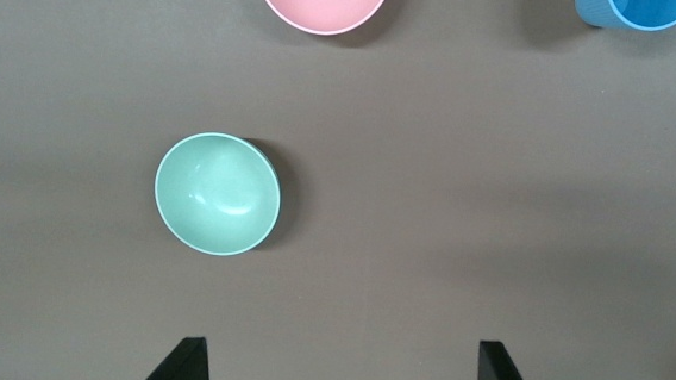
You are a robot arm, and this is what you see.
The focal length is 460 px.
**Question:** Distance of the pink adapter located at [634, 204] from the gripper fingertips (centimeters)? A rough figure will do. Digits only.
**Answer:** no pink adapter visible

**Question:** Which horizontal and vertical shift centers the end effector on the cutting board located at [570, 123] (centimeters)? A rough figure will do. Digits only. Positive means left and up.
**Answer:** cutting board not visible

**Question:** Point to a green bowl, then give the depth in centimeters.
**Answer:** [218, 194], 54 cm

